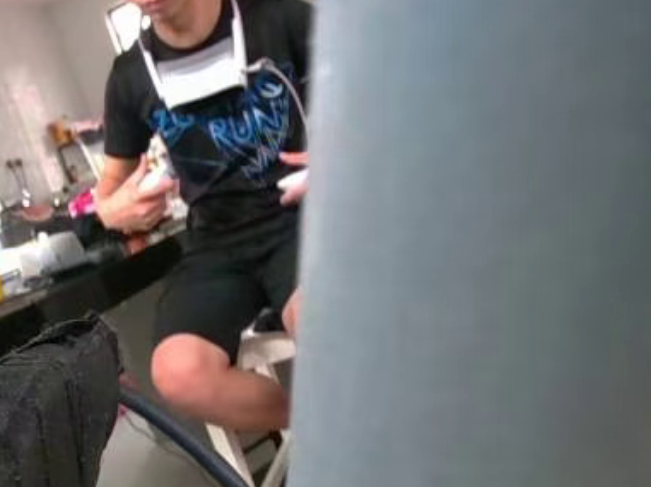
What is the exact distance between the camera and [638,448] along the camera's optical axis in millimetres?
41

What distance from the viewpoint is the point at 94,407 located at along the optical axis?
0.295 ft

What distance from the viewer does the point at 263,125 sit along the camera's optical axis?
1162 mm

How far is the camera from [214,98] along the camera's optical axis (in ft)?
3.790

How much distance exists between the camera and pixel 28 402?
0.244 ft

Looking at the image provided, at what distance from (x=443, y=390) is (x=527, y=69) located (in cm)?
1.9

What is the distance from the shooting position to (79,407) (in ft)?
0.271

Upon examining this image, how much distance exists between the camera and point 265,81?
114.2cm

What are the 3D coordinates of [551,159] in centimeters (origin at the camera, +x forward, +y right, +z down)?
(3.9, 1.2, -0.5)

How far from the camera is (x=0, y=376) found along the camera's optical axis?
0.259ft

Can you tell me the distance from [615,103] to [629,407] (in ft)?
0.056

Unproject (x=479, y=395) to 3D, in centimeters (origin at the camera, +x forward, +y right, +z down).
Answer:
(4.1, 0.9, 0.9)

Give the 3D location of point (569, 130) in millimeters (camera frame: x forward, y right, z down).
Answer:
(39, 13, -6)

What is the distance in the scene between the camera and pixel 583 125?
38mm
